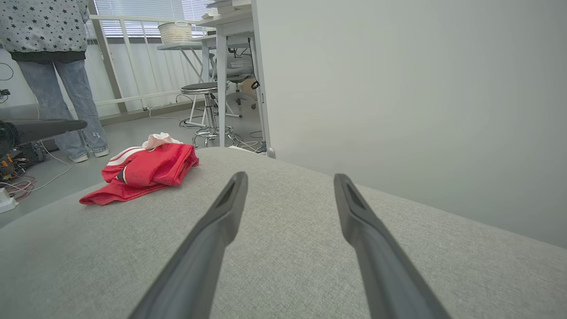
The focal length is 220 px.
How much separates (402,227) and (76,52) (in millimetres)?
2081

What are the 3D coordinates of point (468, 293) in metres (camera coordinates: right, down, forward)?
(0.165, 0.121, 0.185)

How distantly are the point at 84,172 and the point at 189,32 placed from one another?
141.1cm

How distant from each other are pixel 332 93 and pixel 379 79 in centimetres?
13.3

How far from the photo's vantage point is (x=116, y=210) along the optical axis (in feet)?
1.134

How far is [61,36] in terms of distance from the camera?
1283 mm

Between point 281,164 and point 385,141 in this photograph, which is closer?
point 281,164

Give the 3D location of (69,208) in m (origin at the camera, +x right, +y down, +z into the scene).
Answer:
(-0.382, 0.089, 0.372)

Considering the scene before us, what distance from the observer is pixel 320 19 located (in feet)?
1.797

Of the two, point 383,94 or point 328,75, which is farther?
point 328,75

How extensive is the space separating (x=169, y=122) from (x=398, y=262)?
2782 millimetres

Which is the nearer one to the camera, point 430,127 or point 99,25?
point 430,127

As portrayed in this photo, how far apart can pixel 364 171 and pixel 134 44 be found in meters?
3.134

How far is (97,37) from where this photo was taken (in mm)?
2290

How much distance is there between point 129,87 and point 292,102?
2.792 metres

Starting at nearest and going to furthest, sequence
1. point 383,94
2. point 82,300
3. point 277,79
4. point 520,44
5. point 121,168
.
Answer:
point 82,300, point 520,44, point 121,168, point 383,94, point 277,79

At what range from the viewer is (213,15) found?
3.078ft

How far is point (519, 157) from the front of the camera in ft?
1.219

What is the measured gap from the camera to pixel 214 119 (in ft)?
5.333

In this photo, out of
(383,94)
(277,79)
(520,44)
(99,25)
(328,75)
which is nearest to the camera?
(520,44)

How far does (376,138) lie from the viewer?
1.819ft

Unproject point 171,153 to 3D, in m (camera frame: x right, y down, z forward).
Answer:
(-0.207, -0.009, 0.401)

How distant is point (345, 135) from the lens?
61.7 centimetres
